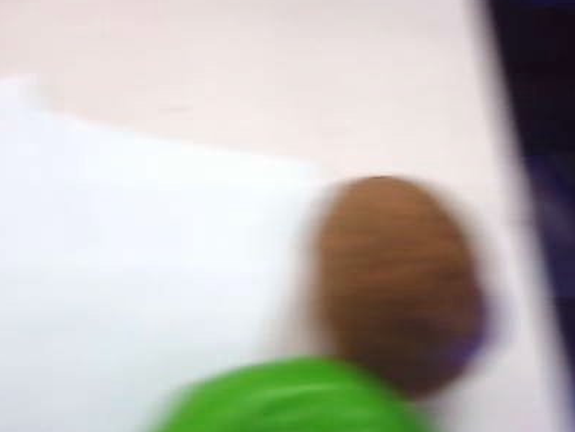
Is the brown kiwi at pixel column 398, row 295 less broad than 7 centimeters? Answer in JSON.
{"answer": true}

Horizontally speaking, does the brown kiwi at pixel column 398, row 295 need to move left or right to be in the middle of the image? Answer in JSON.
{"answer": "left"}

